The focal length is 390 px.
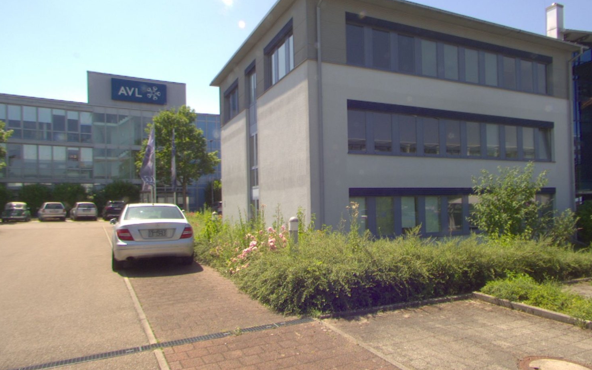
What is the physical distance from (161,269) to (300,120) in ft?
26.2

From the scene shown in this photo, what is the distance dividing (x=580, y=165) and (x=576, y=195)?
2438mm

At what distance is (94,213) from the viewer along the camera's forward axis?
32815 millimetres

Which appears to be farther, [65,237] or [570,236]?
[65,237]

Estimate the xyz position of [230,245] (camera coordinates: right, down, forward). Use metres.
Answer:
(-1.46, 1.30, 8.84)

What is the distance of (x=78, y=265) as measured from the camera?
951cm

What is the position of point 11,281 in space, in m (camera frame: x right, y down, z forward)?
(-5.44, 1.78, 7.61)

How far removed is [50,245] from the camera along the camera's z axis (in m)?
13.9

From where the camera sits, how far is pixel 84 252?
11.9 meters

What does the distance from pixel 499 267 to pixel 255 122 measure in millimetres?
15398

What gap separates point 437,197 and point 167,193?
35411 millimetres

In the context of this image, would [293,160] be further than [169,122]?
No

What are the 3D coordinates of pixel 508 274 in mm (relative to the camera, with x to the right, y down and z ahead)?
(3532, 1420, 6427)

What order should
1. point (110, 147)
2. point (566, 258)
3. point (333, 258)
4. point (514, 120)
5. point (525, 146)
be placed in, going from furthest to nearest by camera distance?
1. point (110, 147)
2. point (525, 146)
3. point (514, 120)
4. point (566, 258)
5. point (333, 258)

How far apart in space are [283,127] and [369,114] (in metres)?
3.52

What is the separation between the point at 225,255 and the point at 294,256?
3.20 metres

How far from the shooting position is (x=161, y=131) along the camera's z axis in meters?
37.3

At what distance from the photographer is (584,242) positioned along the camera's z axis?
1968cm

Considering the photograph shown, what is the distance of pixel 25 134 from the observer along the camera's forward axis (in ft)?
127

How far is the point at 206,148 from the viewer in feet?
130

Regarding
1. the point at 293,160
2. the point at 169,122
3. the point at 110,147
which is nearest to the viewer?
the point at 293,160

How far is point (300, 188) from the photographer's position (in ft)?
48.9

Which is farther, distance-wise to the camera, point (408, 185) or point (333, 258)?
point (408, 185)
